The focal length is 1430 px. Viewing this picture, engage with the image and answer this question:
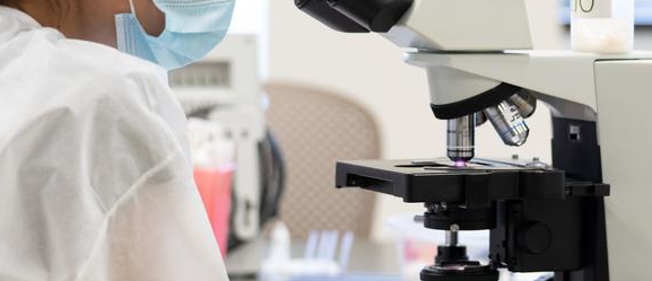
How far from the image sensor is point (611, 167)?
4.24ft

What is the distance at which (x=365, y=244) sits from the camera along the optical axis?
8.07 feet

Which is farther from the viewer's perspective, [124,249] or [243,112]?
[243,112]

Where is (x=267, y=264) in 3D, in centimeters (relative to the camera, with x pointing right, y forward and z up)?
(-9, 215, -18)

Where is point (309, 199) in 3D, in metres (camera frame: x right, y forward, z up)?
(-0.03, 2.99, -0.12)

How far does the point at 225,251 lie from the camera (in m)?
2.23

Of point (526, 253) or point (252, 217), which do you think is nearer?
point (526, 253)

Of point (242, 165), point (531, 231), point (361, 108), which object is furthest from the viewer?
point (361, 108)

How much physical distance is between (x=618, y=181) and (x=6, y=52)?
1.79ft

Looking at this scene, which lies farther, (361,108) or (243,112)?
(361,108)

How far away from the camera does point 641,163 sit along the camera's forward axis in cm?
127

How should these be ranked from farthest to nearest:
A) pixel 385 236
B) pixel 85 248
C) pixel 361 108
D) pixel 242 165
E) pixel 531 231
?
pixel 385 236 > pixel 361 108 > pixel 242 165 > pixel 531 231 > pixel 85 248

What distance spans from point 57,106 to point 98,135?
1.6 inches

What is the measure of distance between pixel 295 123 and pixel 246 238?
84cm

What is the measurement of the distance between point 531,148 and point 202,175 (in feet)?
2.04

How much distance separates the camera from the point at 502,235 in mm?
1299

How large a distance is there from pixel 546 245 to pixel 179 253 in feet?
1.14

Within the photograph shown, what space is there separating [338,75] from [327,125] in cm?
79

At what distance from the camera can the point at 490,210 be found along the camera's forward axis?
129cm

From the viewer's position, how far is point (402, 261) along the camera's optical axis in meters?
1.86

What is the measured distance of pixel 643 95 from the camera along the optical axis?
1.27 m

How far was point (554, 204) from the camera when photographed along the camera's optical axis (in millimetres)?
1293

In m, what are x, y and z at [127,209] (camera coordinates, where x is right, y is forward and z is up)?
(-0.15, 1.11, -0.05)
